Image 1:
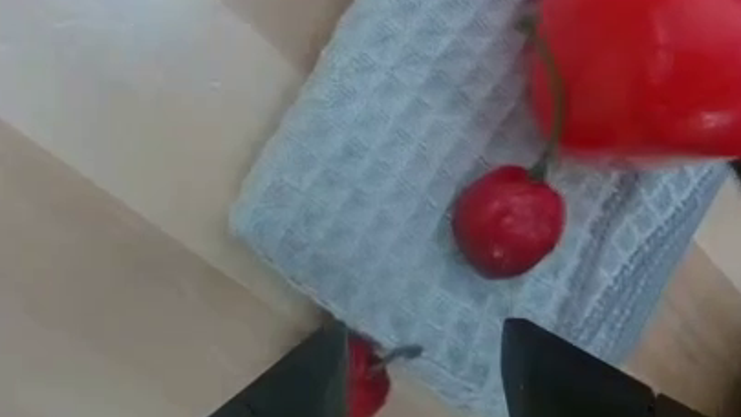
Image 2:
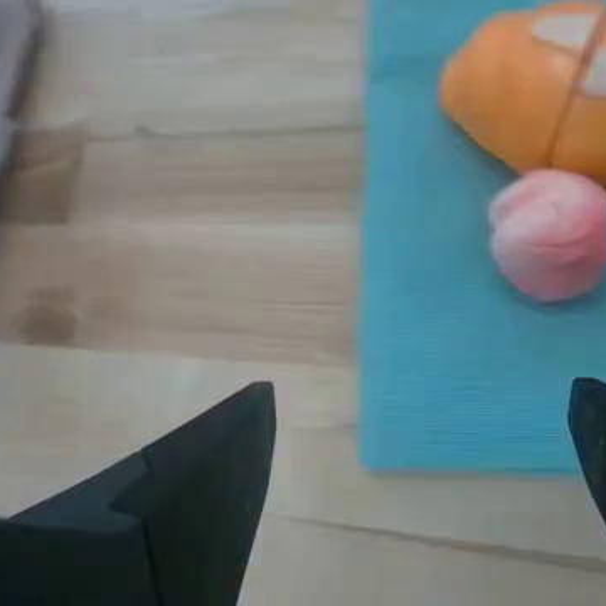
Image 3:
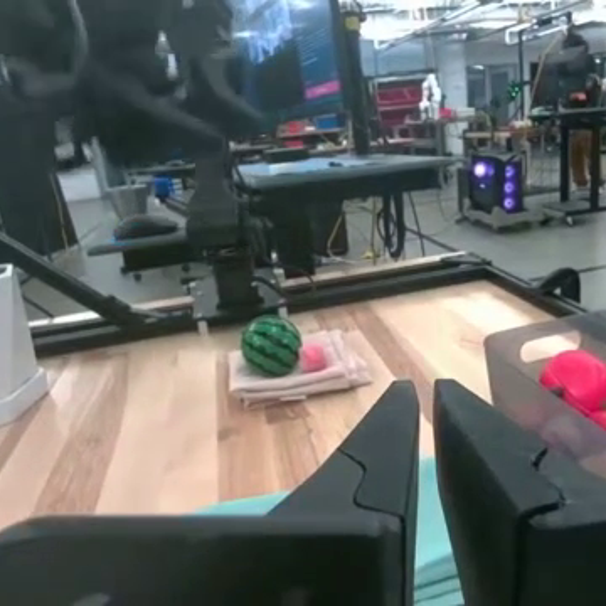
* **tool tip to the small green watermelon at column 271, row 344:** 17.2 inches.
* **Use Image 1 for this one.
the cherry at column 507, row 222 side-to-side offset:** 0.7 inches to the right.
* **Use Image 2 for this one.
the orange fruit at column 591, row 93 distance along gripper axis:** 1.3 inches.
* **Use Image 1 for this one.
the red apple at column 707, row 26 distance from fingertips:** 2.8 inches.
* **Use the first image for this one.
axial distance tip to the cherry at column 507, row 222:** 0.6 inches.
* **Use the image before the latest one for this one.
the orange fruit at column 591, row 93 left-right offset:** 1.5 inches to the right.
